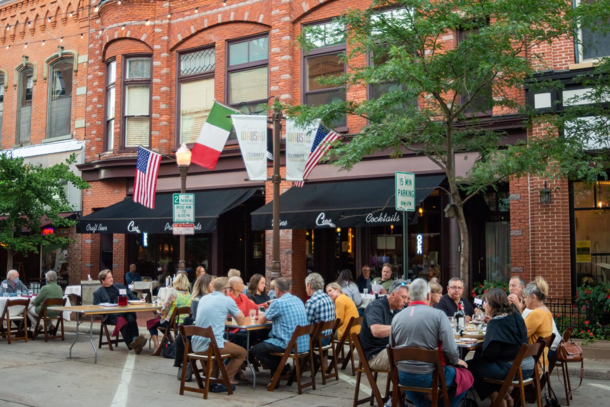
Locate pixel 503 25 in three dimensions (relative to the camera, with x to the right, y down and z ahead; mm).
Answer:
(3198, -2859, 9922)

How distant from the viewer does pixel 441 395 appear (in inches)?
243

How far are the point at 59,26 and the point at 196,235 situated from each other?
9403mm

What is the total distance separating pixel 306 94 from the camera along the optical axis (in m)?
16.8

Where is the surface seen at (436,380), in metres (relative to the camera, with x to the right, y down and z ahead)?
(1.28, 1.71, 5.96)

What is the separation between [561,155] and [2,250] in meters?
21.8

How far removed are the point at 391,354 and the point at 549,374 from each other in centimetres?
267

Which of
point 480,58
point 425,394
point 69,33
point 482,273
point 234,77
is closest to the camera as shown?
point 425,394

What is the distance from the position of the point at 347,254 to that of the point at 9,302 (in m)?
8.57

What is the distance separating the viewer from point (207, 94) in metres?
18.4

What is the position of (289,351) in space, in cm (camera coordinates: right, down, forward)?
(-20, 192, 799)

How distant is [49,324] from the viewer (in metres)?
13.5

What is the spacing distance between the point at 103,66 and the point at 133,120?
246 cm

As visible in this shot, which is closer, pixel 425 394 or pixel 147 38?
pixel 425 394

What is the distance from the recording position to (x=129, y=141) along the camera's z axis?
1931 cm

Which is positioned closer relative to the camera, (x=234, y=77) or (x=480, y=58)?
(x=480, y=58)

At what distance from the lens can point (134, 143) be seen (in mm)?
19266

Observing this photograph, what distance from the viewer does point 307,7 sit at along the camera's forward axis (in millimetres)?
16750

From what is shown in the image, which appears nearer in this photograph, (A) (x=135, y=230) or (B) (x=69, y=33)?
(A) (x=135, y=230)

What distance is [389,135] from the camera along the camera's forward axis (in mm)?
10609

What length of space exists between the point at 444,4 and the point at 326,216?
571 cm

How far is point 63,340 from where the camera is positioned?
42.9ft

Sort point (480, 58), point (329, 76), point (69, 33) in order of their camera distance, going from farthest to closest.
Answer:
point (69, 33) → point (329, 76) → point (480, 58)
